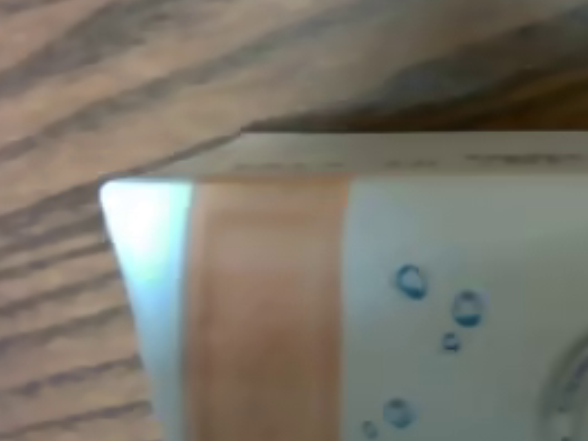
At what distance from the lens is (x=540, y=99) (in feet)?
0.339

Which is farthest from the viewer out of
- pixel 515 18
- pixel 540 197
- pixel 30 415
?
pixel 30 415

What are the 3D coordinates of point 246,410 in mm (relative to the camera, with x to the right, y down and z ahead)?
(-4, 20, 76)

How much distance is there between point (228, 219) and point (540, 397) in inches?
1.38

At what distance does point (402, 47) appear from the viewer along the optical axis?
109mm

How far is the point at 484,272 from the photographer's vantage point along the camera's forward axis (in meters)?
0.066

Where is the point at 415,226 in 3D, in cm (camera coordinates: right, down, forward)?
(1.2, 0.1, 6.8)

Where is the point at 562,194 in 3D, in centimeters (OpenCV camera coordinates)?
(2.5, -0.2, 6.3)

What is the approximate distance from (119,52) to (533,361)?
8.8cm

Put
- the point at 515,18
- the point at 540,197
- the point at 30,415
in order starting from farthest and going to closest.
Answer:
the point at 30,415, the point at 515,18, the point at 540,197

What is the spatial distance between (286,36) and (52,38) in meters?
0.041

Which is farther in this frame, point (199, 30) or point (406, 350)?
point (199, 30)

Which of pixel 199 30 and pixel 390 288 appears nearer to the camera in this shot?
pixel 390 288

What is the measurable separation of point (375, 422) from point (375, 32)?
2.45 inches

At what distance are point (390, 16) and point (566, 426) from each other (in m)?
0.067

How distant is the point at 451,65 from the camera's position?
0.352 feet

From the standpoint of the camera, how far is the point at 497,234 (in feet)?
0.215

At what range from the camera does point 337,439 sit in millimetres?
74

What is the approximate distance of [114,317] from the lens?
13.8 cm

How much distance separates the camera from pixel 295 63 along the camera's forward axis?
0.381 ft

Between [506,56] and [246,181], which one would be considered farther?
[506,56]

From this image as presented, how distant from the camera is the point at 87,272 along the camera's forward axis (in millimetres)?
138
